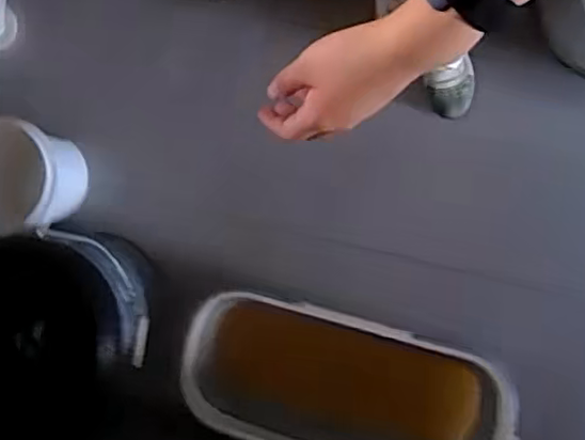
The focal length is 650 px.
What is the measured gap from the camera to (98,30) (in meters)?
1.32

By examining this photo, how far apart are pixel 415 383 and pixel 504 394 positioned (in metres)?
0.15

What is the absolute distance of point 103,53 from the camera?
1.34 meters

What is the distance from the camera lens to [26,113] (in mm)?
1254

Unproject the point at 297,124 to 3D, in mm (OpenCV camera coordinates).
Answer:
(3, -68, 445)

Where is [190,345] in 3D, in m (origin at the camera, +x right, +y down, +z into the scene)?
(-0.185, 0.218, 1.199)

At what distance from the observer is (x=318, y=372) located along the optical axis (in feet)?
4.12

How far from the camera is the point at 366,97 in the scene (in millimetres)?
414

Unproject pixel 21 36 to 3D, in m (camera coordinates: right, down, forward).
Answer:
(-0.540, -0.364, 1.228)

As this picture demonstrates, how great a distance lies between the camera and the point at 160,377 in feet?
4.09

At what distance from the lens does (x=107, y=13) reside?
1.32m

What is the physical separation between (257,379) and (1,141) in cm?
68.1

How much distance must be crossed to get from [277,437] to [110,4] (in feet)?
3.01

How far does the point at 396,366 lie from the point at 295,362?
0.617 feet

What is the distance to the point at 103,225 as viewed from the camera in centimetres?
132.9

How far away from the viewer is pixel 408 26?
37.1 centimetres
